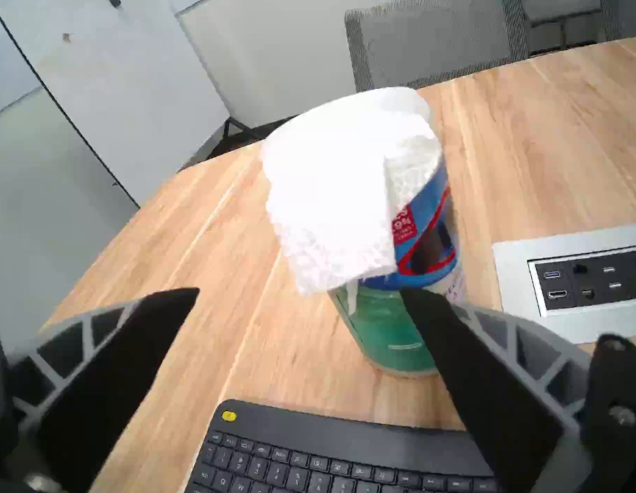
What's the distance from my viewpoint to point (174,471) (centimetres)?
30.4 centimetres from the camera.
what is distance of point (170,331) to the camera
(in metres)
I'd estimate 0.099 metres.
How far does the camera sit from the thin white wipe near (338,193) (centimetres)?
14.8 centimetres from the camera.
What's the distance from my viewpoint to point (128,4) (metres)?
1.752 metres from the camera.
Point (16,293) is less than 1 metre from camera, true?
No.
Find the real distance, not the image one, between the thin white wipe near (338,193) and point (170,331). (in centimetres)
Best guess: 8.7 centimetres.
